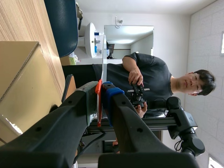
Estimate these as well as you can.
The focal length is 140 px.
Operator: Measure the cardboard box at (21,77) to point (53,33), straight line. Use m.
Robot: 0.421 metres
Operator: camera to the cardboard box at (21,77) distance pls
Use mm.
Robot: 123 millimetres
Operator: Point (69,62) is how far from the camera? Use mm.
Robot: 2002 millimetres
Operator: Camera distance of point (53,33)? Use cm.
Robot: 48.3 centimetres
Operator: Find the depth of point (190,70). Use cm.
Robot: 248.2 centimetres
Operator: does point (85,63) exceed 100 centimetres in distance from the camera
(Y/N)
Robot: Y
